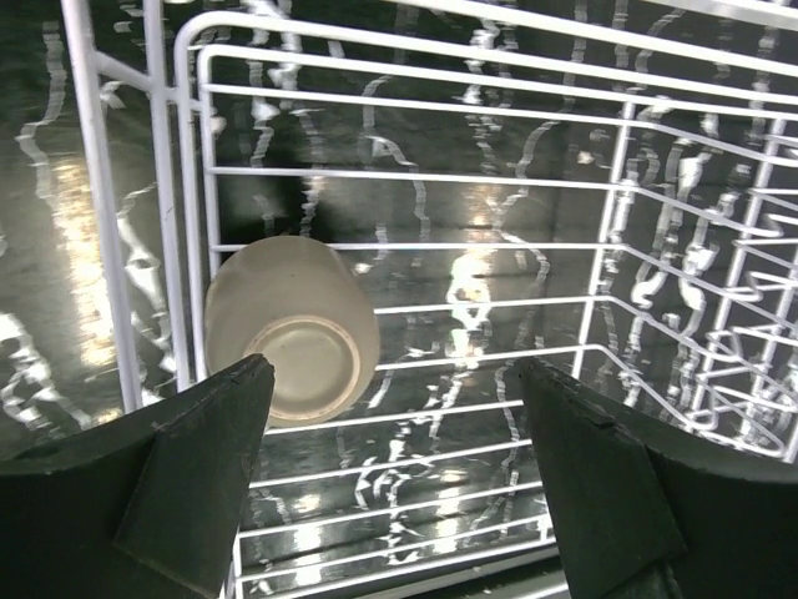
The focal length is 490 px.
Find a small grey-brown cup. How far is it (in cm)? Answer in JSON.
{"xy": [287, 302], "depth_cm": 16.3}
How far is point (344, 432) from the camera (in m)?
0.266
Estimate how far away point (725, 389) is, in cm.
37.0
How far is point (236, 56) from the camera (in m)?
0.194
